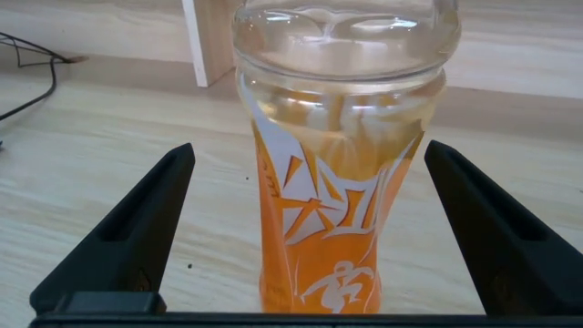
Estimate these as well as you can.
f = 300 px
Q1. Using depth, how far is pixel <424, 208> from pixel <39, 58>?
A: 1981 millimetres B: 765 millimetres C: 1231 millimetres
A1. B

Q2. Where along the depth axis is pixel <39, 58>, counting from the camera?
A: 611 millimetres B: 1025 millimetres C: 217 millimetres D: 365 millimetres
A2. A

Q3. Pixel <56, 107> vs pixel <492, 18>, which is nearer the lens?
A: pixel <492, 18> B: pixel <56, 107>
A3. A

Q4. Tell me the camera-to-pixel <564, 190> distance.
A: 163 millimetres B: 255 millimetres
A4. B

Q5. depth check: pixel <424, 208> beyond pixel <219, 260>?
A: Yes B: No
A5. A

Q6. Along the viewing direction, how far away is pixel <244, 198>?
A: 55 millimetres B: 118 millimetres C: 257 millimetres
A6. C

